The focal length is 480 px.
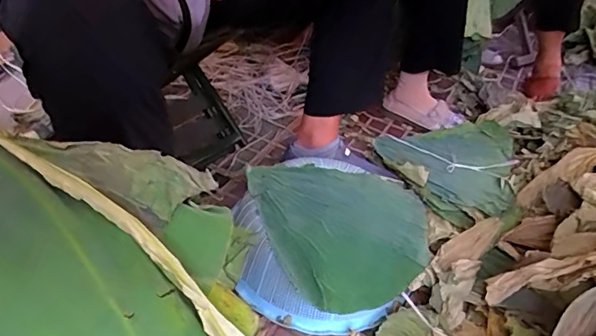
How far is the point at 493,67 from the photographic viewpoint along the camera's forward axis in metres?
1.578

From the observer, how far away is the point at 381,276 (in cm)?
71.2

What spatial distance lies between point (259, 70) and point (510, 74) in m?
0.815

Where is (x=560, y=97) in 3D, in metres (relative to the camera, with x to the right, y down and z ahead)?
(0.688, -0.185, 1.247)

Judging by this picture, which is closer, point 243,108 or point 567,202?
point 567,202

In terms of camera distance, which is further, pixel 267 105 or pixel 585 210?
pixel 267 105

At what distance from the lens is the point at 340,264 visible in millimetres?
722

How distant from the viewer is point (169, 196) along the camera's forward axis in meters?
0.294

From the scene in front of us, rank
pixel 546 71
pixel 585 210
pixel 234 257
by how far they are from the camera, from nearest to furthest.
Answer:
pixel 234 257, pixel 585 210, pixel 546 71

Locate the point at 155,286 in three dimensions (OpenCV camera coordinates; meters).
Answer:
(-0.080, 0.066, 0.267)

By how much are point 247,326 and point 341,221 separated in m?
0.490

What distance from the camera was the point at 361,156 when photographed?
3.774 feet

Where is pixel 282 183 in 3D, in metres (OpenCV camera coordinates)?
(-0.028, 0.028, 0.848)

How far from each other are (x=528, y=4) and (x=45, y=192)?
63.29 inches

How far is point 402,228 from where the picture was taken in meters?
0.784

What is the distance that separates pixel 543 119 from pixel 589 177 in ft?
1.193

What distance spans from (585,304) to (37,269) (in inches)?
25.16

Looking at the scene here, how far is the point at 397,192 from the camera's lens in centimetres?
87.1

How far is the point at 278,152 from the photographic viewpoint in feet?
3.736

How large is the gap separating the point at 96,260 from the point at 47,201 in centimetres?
5.4

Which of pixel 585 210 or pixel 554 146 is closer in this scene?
pixel 585 210

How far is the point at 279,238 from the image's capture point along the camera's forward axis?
76.5cm

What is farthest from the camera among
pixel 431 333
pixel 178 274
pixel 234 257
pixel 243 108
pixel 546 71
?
pixel 546 71
